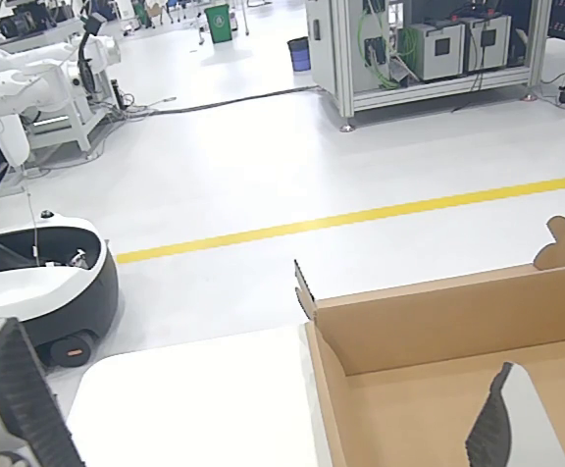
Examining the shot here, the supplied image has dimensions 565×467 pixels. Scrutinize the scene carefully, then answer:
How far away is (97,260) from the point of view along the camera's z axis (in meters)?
1.565

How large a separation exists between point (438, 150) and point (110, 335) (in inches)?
76.46

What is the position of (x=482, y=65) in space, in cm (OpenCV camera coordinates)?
(121.5, -100.7, 317.4)

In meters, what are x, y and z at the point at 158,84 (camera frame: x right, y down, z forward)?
(-1.164, -1.366, 4.697)

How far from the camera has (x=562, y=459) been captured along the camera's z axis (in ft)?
0.281

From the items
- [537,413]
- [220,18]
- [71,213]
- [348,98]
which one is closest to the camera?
[537,413]

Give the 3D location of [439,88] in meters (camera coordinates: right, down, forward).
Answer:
(0.951, -0.858, 3.130)

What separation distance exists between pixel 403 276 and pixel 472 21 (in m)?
1.989

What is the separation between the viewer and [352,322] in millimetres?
401

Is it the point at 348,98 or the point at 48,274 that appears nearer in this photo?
the point at 48,274

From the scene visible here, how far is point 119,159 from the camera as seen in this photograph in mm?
3382

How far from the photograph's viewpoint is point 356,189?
2.409 m

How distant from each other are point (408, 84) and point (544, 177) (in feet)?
4.003

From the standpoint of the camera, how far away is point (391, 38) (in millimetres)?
3284

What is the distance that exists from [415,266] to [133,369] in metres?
1.487

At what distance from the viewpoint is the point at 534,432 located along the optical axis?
9.1 cm

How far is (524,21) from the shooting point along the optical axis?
3235 mm

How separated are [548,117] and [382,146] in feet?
3.142

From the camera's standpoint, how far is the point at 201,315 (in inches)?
67.49

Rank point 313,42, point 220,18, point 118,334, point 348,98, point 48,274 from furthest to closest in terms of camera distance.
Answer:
1. point 220,18
2. point 313,42
3. point 348,98
4. point 118,334
5. point 48,274

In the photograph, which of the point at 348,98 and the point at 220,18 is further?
the point at 220,18

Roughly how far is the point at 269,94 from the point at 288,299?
8.864 ft

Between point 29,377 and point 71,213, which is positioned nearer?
point 29,377
